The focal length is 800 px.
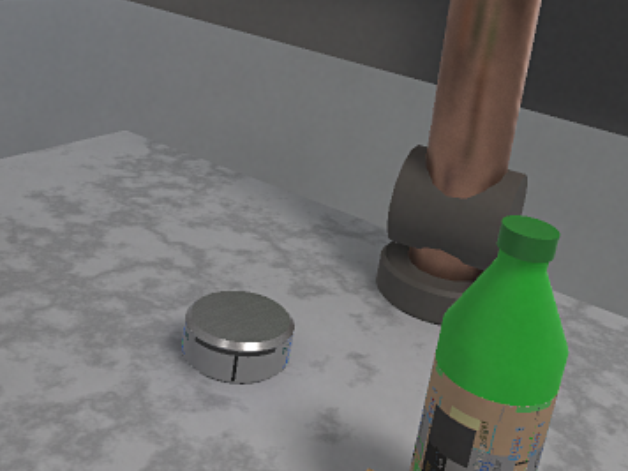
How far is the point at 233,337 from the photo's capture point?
0.608 meters

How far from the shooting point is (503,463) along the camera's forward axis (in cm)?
43.6

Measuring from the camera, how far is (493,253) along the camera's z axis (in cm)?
71.2

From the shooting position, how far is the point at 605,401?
0.672 m

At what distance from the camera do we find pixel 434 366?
0.451 m

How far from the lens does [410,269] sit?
0.760m

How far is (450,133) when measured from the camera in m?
0.689

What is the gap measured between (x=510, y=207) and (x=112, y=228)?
15.59 inches

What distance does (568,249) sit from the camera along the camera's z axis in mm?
2860

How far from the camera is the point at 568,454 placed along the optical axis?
602mm

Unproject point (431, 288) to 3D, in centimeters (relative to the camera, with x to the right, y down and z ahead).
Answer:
(10.6, 4.6, 73.2)

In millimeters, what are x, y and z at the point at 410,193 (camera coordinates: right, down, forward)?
(88, -39, 728)

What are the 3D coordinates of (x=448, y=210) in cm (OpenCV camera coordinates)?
(12.1, -2.3, 71.6)
